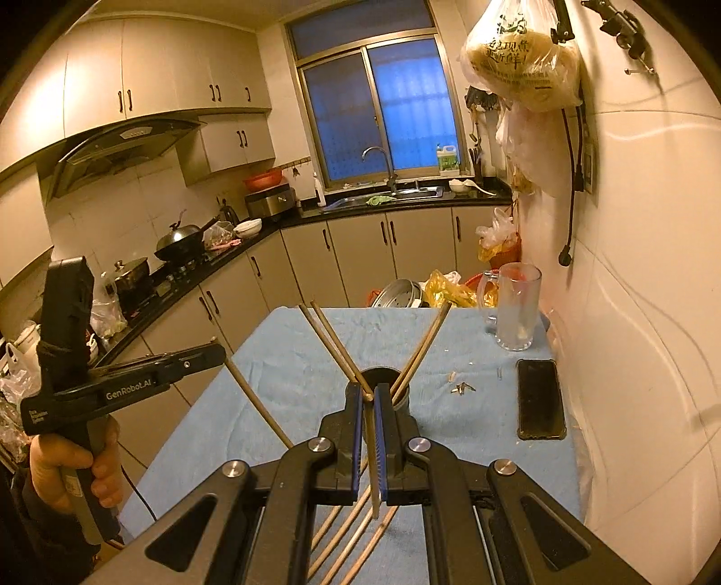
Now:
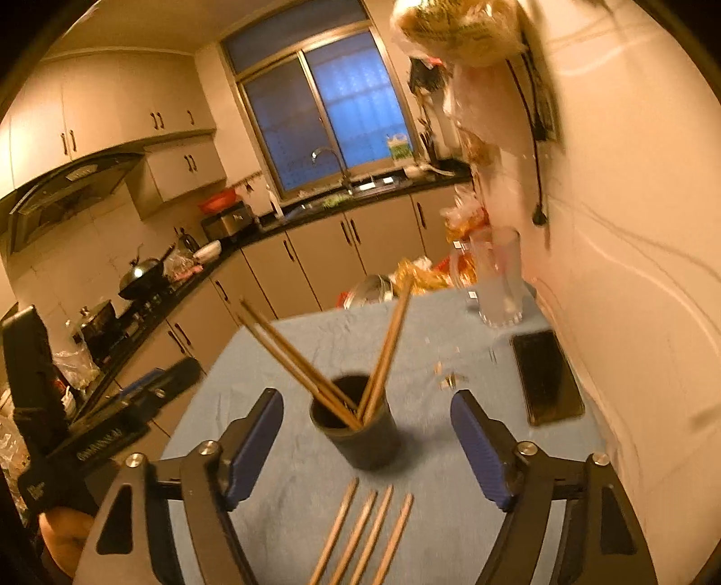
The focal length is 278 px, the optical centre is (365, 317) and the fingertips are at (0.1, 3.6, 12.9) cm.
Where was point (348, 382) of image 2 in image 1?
[374, 373]
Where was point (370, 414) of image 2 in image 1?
[392, 403]
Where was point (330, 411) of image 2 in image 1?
[362, 396]
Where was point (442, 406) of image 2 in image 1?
[450, 407]
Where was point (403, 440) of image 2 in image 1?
[415, 428]
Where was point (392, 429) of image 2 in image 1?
[407, 418]
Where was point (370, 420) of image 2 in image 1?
[390, 408]
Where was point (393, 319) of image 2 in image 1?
[429, 331]
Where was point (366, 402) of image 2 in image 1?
[391, 394]
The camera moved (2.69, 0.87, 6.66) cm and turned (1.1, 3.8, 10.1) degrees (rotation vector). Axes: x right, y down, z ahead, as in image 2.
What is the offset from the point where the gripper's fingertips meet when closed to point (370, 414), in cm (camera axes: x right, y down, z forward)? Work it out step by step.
Match in image 1: (392, 403)
Lens distortion: too large to triangulate
Estimated depth ~ 25.9 cm
Right of the camera ~ 0.5 cm
Down from the camera ~ 9.4 cm
Offset = (right, down, depth) - fingertips = (0.5, 9.4, 25.9) - (0.1, 3.6, 12.9) = (0.4, 5.8, 13.0) cm
Would the fingertips close on that exact spot? no
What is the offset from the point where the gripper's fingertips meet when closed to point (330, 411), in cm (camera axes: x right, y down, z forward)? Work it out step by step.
Match in image 1: (362, 396)
Lens distortion: small
Without the rotation = (362, 396) rotated by (-1.1, -3.8, -10.1) degrees = (358, 403)
Disparity in x = 358 - 330 = 28 px
Pixels from centre = 358 - 365 = -7 px
Depth = (focal length * move right - pixels from centre * move ahead) / disparity = (278 * 2.69 - (-7) * 6.66) / 28 = (747.82 - (-46.62)) / 28 = 794.44 / 28 = 28.4 cm
Right of the camera ~ -3.8 cm
Down from the camera ~ 10.1 cm
Offset = (right, down, depth) - fingertips = (-3.8, 10.1, 28.4) - (0.1, 3.6, 12.9) = (-3.9, 6.5, 15.5) cm
Would the fingertips close on that exact spot? no
